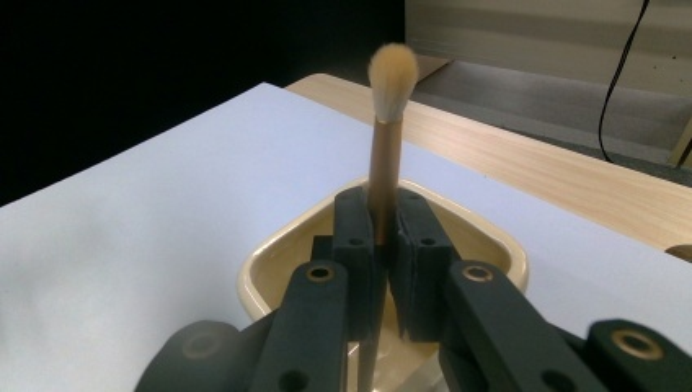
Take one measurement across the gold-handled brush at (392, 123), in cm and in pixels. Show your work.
Actual span ≈ 4.5 cm
Opposite edges: (391, 228), (393, 45)
Span in the image = √((393 - 391)² + (228 - 45)²) = 183 px
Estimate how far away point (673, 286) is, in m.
0.208
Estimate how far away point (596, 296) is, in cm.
21.1
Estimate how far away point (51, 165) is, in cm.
66.3
